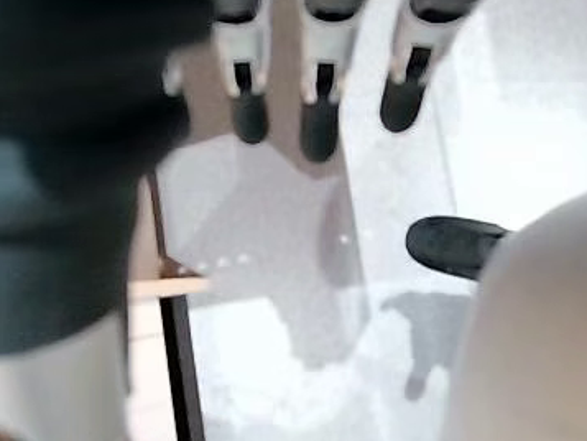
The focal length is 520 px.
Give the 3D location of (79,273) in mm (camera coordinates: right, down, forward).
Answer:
(-30, 7, 70)

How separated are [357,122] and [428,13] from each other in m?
0.566

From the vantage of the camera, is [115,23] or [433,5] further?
[433,5]

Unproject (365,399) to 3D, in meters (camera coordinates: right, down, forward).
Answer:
(0.090, 0.224, 0.643)

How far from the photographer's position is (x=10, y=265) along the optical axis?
64 millimetres

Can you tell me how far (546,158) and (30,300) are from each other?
627 mm

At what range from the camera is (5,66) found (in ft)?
0.167

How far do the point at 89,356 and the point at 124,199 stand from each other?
31 mm

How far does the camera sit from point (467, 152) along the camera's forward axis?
0.639 meters

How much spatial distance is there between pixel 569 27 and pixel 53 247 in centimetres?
68.1

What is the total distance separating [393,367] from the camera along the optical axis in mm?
635

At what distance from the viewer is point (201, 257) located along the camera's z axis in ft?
2.419

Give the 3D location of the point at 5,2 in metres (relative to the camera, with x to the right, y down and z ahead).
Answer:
(-0.027, -0.020, 0.048)

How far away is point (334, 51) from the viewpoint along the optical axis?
166 millimetres

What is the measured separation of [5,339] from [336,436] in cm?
64.5

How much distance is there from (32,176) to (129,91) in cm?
1.5

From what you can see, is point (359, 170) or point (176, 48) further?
point (359, 170)

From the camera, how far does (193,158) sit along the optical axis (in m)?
0.761

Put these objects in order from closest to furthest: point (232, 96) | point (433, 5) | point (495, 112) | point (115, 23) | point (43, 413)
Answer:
1. point (115, 23)
2. point (43, 413)
3. point (433, 5)
4. point (232, 96)
5. point (495, 112)

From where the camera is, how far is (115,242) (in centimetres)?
7.3

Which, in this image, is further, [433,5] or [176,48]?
[433,5]

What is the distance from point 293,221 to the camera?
2.308ft

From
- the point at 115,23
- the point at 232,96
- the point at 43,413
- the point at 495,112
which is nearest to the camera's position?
the point at 115,23
